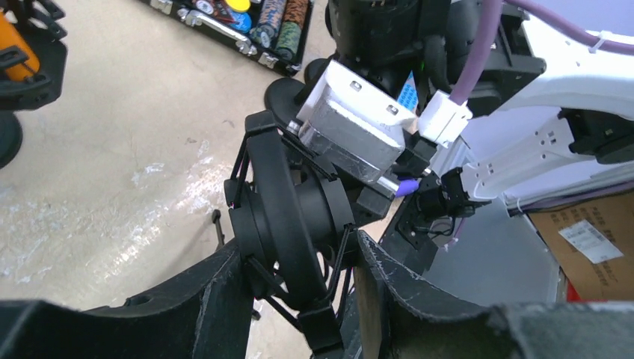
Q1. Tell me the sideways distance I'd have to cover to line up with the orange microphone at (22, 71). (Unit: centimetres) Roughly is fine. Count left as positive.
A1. 20

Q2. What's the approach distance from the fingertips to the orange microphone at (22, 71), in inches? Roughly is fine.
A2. 5

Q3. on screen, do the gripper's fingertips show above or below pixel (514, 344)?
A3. above

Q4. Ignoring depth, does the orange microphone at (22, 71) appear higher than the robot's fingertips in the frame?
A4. yes

